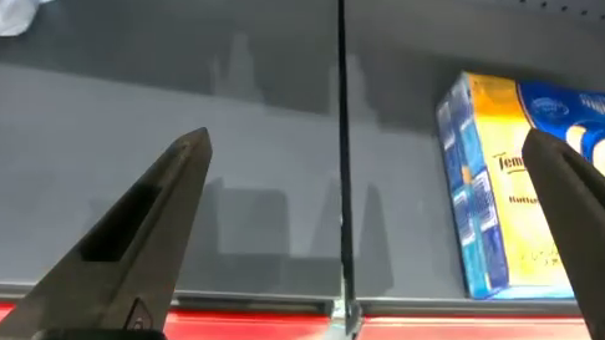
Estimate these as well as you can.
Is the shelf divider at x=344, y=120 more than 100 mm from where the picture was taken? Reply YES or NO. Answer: YES
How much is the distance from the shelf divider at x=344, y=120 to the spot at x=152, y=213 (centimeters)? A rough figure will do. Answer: 23
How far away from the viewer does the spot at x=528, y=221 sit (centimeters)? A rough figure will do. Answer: 24
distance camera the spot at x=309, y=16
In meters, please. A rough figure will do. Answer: 0.34
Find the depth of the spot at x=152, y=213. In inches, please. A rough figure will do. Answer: 4
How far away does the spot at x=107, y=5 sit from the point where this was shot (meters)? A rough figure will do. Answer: 0.31
